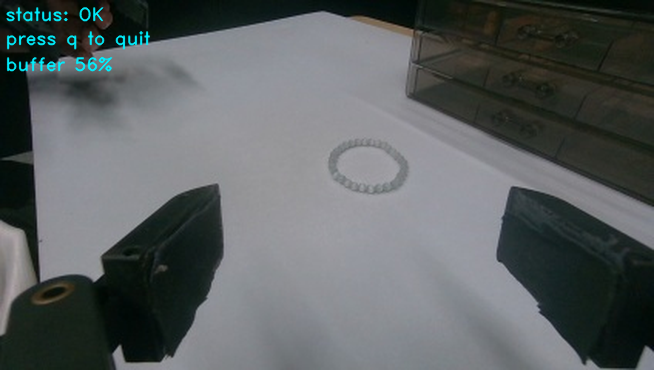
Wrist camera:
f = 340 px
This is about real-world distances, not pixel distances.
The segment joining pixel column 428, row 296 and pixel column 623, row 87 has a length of 179mm.
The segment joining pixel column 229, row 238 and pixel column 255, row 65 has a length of 303mm.
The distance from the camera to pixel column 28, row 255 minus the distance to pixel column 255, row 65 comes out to -237mm.
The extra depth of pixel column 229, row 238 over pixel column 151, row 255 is 143mm.
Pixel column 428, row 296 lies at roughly 170mm from the camera.
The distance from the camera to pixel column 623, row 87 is 204mm.
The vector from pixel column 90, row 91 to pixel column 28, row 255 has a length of 253mm.
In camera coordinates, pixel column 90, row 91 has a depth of 384mm.
